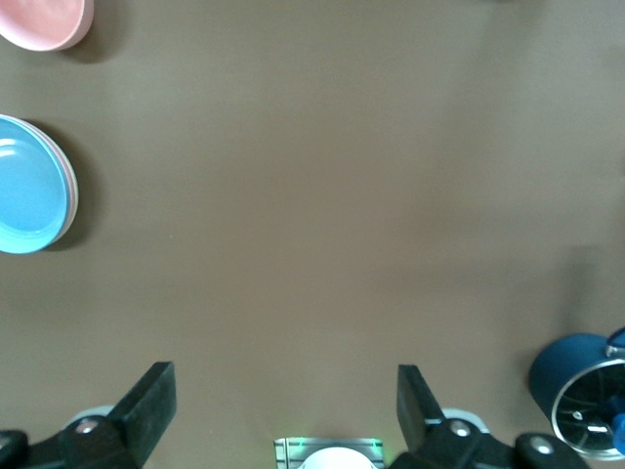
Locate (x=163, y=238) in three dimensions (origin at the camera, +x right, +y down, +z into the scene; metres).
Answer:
(-0.237, 0.004, 0.591)

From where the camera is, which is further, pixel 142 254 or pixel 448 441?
pixel 142 254

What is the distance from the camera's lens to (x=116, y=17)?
1.679 ft

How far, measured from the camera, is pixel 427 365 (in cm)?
62.6

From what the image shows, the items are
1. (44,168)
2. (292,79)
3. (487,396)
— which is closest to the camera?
(292,79)

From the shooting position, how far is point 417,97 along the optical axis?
1.702 feet

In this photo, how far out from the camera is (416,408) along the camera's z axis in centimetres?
11.8

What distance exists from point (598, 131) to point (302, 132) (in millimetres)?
411

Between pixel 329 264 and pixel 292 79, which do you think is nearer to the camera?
pixel 292 79

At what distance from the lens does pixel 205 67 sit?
523mm

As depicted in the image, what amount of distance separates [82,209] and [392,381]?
1.882 feet

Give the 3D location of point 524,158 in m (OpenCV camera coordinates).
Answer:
(0.298, -0.110, 0.532)

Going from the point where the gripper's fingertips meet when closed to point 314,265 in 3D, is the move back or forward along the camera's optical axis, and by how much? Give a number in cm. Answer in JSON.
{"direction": "forward", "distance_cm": 42.3}

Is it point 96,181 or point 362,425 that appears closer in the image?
point 96,181

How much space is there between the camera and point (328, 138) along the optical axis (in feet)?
1.766

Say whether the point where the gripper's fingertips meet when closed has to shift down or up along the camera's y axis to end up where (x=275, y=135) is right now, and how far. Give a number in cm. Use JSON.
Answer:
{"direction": "up", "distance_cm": 20.4}

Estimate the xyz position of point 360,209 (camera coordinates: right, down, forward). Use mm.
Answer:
(68, -39, 561)

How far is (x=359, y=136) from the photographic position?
1.758ft

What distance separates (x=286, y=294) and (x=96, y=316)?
0.329 meters

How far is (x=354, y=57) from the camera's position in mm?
510

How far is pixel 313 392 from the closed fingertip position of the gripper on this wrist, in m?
0.530

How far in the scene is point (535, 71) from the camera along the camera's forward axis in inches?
19.79

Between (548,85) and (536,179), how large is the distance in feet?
0.415

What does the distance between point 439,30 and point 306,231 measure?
0.328 metres

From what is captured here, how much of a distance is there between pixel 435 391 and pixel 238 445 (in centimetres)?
36.8

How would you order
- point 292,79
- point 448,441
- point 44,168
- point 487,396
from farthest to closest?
point 487,396
point 44,168
point 292,79
point 448,441

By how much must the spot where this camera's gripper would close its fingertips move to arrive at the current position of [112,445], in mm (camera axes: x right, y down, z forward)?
(-43, -4, -65)
